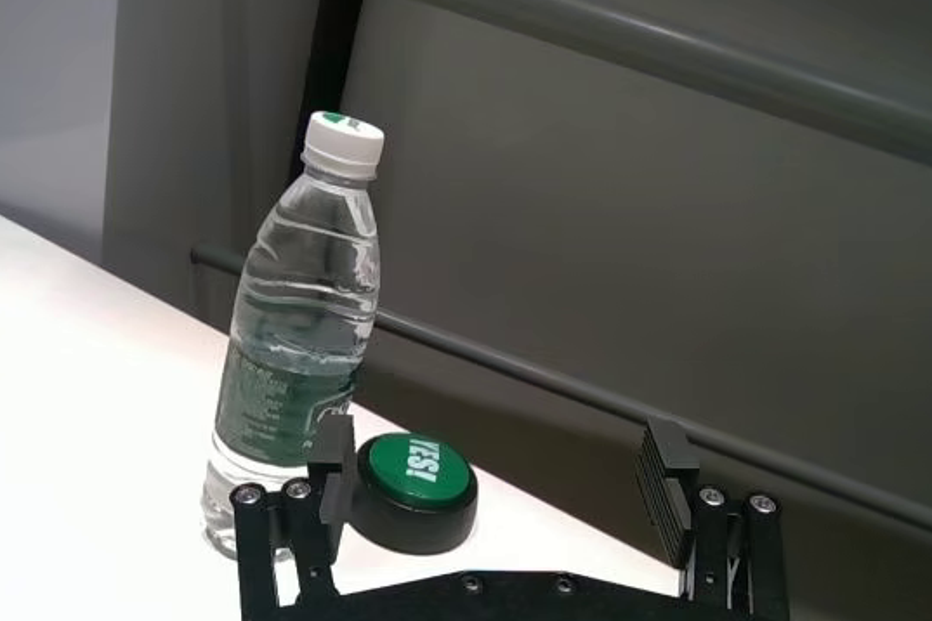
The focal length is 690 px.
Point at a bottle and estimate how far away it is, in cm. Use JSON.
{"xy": [308, 292], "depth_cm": 25.4}
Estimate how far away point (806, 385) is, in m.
0.818
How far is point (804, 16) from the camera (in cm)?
68.4
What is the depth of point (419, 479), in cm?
38.9
